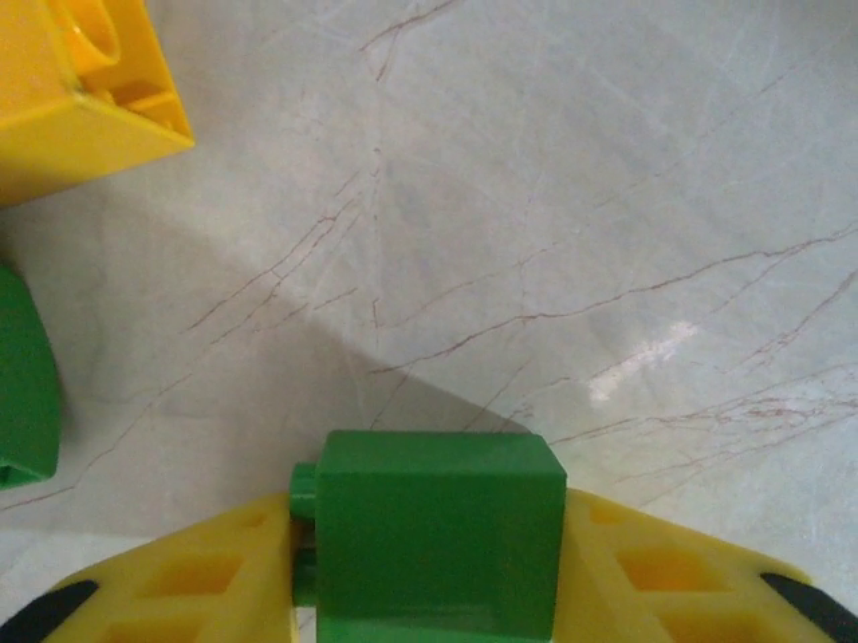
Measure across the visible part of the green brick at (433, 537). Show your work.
Real span ≈ 3.6 cm
Opposite edges: (315, 537), (561, 537)
Span in pixels = 561 − 315 = 246 px
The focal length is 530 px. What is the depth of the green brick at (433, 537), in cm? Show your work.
Depth = focal length × real span / span in pixels = 530 × 3.6 / 246 = 7.8 cm
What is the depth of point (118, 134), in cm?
6.6
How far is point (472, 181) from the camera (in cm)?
8.6
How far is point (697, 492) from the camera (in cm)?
9.9
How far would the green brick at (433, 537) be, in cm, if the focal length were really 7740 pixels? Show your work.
Depth = focal length × real span / span in pixels = 7740 × 3.6 / 246 = 113.3 cm
